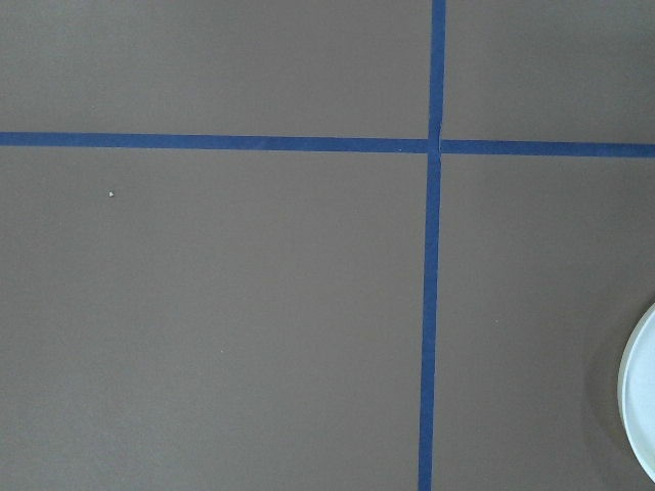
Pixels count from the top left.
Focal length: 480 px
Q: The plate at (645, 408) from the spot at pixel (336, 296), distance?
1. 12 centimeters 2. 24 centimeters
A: 2
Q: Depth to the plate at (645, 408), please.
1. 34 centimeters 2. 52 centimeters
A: 1
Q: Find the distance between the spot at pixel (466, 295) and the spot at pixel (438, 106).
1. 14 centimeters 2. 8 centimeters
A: 1
